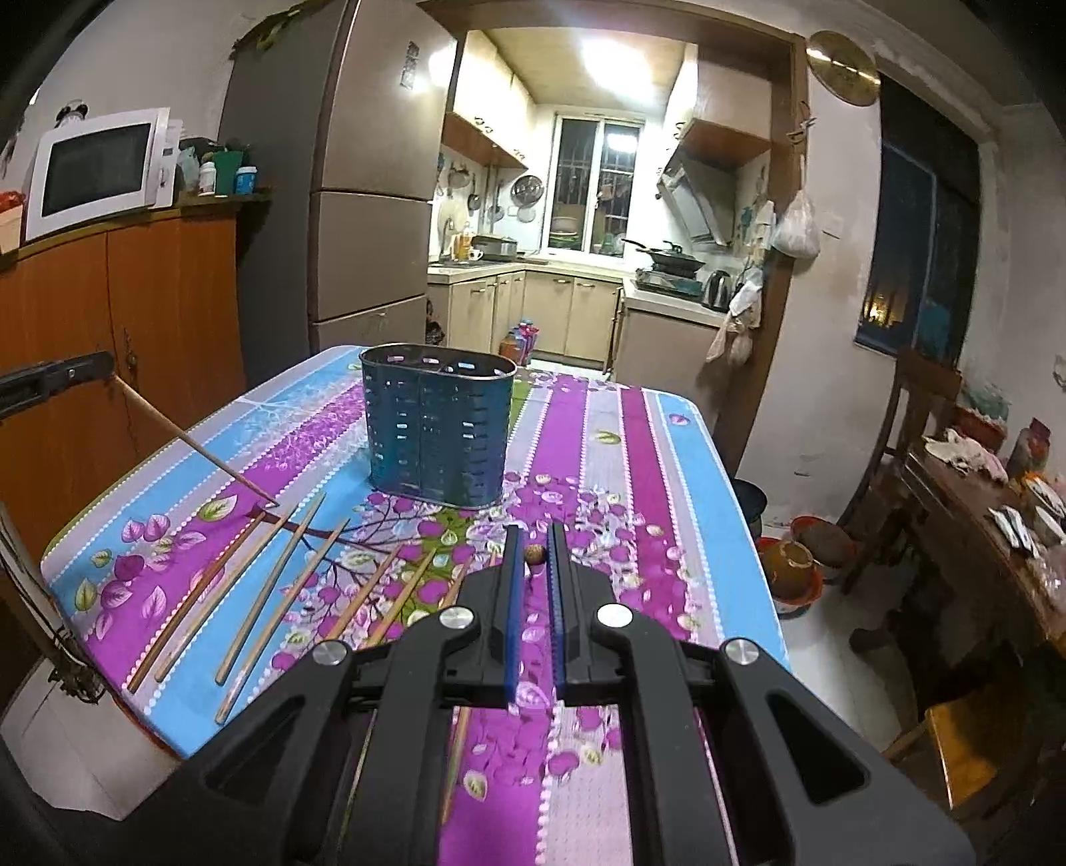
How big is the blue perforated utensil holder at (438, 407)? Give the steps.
Actual span ~ 15.9 cm
Edges: (421, 499), (440, 347)
Span in pixels = sqrt((440 - 421)**2 + (499 - 347)**2) = 153 px
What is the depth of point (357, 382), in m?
0.67
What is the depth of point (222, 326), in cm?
84.3
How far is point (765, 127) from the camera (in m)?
1.16
